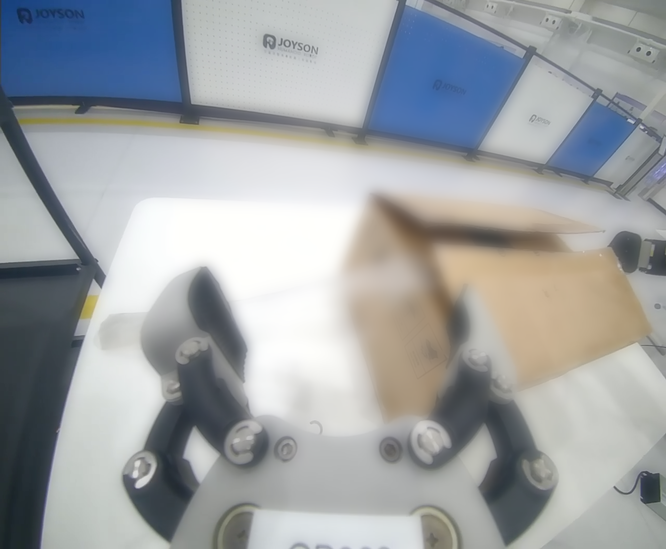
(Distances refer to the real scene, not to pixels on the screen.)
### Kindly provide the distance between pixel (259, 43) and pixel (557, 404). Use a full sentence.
Taking depth into account, pixel (259, 43) and pixel (557, 404) are 2.487 m apart.

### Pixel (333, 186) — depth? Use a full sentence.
From the lens, pixel (333, 186) is about 1.862 m away.

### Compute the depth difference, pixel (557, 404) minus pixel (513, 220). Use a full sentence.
Subtracting the depth of pixel (513, 220) from that of pixel (557, 404) gives 0.103 m.

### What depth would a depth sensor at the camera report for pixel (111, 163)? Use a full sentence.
The depth at pixel (111, 163) is 1.402 m.

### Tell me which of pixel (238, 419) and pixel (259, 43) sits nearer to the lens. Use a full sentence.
Out of pixel (238, 419) and pixel (259, 43), closest to the camera is pixel (238, 419).

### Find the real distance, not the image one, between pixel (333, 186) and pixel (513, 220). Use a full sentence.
Between pixel (333, 186) and pixel (513, 220), the distance is 1.721 m.

